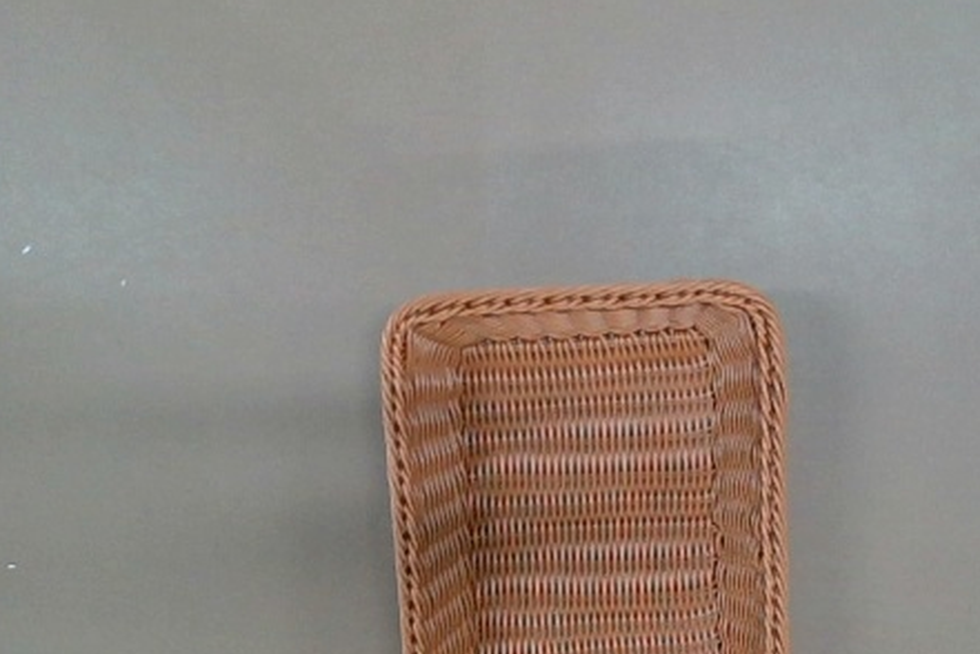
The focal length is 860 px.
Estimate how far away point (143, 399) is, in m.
0.594
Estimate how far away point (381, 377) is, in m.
0.529
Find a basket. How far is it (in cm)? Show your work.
Position in the image: (587, 432)
Edge pixels: (398, 559), (782, 542)
Size in pixels = √((782 − 398)² + (559 − 542)²) = 384 px
Actual size ≈ 23.9 cm
Distance = focal length × actual size / size in pixels = 860 × 23.9 / 384 = 53.5 cm
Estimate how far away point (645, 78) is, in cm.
55.5
